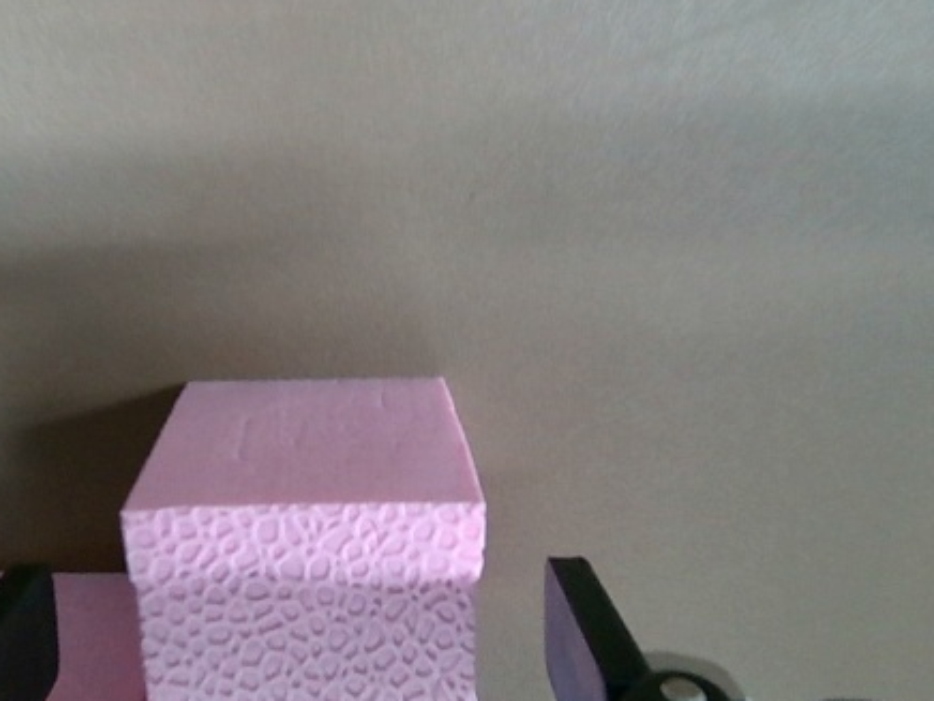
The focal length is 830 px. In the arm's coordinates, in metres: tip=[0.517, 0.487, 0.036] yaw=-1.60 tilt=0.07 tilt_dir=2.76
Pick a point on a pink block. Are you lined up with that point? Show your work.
Pink block: pixel (305, 515)
Where the gripper would land: (301, 575)
Offset right in the picture ~ 0.003 m
Offset up in the picture ~ 0.026 m
Picture right, in the arm's axes = (cos(yaw), sin(yaw)) = (cos(-1.60), sin(-1.60)) = (-0.029, -1.000)
Picture up, in the arm's axes = (-sin(yaw), cos(yaw)) = (1.000, -0.029)
Move = offset right * picture right + offset up * picture up = 0.003 * (-0.029, -1.000) + 0.026 * (1.000, -0.029) = (0.026, -0.004) m
Goal = tip + move = (0.517, 0.487) + (0.026, -0.004) = (0.543, 0.483) m
Distance to move = sqrt(0.026**2 + (-0.004)**2) = 0.026 m
Lined up (within 0.02 m)? 0.026 >= 0.02, so no
